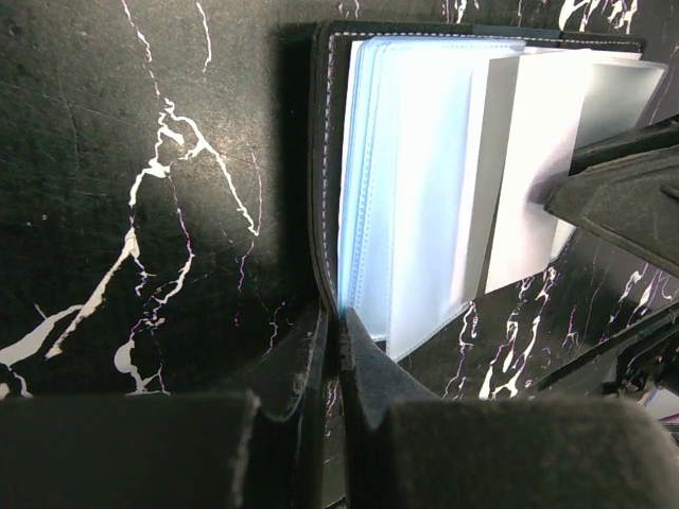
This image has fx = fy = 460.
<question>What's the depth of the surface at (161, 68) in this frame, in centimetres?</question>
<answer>9.7 cm</answer>
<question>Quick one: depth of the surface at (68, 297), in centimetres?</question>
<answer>10.5 cm</answer>
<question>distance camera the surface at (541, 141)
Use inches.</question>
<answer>6.2 in</answer>
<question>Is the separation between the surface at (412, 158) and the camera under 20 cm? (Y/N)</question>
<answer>Y</answer>
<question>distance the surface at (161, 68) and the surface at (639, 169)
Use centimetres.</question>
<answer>14.6 cm</answer>
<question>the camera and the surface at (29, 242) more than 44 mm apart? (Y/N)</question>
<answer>Y</answer>
